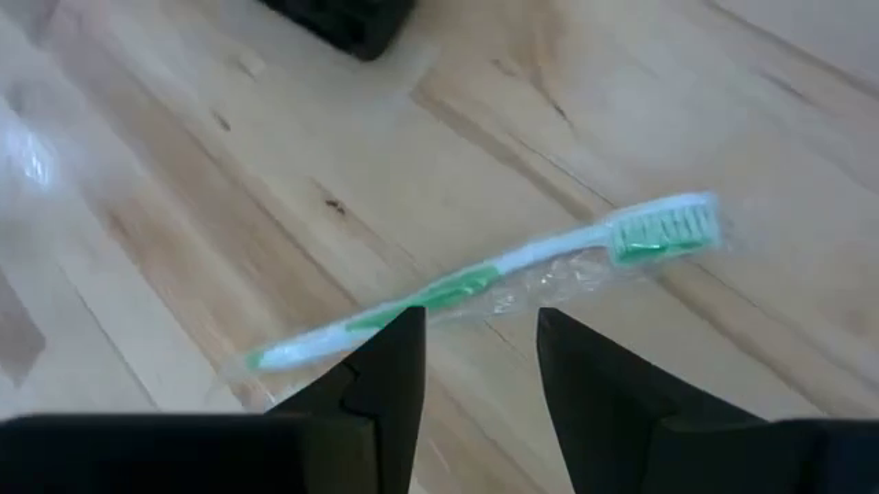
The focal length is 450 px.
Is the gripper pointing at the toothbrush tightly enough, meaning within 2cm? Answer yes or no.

no

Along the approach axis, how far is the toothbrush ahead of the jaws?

3.0cm

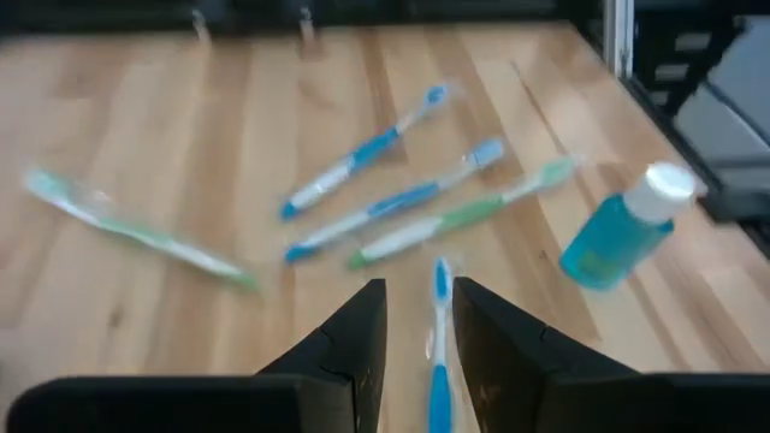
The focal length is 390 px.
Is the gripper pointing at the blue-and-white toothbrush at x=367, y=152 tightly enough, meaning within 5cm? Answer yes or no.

yes

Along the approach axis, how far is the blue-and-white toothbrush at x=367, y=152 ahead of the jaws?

20.6cm

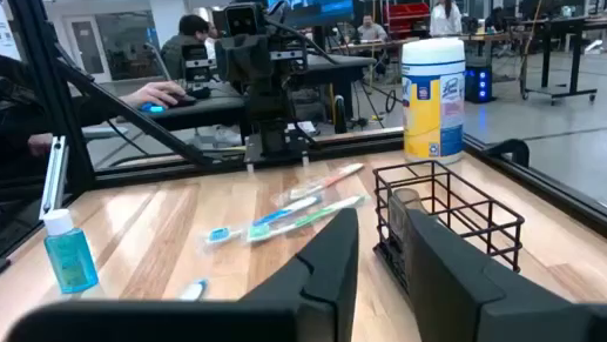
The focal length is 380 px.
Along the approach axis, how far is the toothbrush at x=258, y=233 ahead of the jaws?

33.8cm

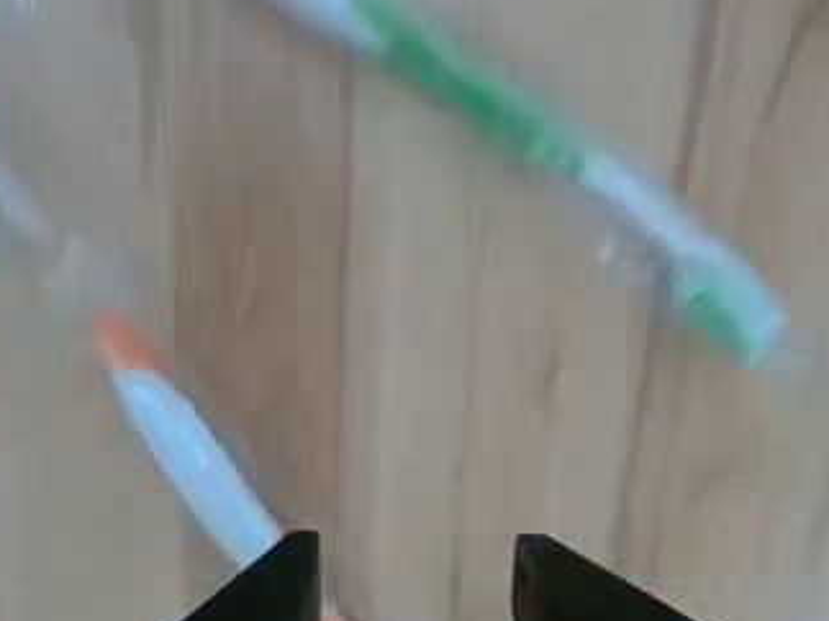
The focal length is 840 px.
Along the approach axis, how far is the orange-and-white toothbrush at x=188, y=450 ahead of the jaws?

6.5cm

